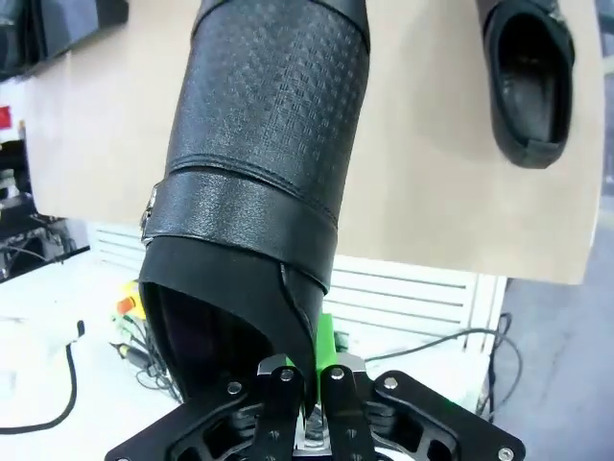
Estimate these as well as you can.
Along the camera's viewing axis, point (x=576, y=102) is 25.1 centimeters out.
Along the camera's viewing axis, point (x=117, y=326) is 83.5 centimeters out.
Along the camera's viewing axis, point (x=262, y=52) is 10.3 centimeters out.
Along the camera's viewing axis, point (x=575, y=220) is 28.4 centimeters out.
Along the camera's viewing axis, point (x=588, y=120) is 25.0 centimeters out.
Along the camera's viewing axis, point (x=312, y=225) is 10.8 centimeters out.
